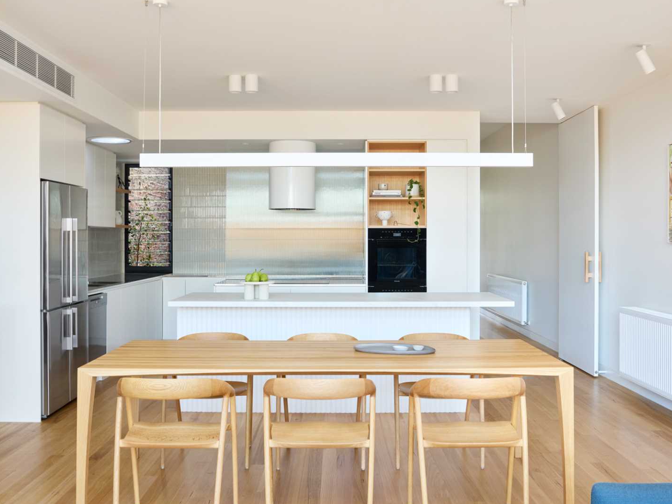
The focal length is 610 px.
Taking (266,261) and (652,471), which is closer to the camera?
(652,471)

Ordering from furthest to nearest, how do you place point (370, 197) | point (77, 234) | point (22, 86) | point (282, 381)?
point (370, 197) → point (77, 234) → point (22, 86) → point (282, 381)

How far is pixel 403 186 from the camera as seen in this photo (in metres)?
6.66

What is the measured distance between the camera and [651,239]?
5110mm

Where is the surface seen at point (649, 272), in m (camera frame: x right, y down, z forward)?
(2.60, 0.17, 5.14)

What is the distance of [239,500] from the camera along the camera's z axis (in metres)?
3.12

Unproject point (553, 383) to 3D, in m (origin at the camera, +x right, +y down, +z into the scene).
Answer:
(2.03, 1.23, 5.78)

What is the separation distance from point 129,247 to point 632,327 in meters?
5.71

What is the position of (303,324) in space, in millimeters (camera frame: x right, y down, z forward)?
(-252, 568, 4780)

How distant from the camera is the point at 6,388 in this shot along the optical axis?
4438mm

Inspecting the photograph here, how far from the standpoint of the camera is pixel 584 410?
479 cm

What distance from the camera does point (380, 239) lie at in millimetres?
6371

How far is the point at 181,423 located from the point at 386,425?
1827 mm

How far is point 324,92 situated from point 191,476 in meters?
3.39

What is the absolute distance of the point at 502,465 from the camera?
3666 mm

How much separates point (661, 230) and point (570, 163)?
159cm

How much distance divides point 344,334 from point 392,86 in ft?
7.48

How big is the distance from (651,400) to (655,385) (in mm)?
431

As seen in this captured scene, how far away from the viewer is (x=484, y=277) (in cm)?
1030

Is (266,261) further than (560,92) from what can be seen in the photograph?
Yes

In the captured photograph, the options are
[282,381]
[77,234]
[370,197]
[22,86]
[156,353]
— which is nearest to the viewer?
[282,381]

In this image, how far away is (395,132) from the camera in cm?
622
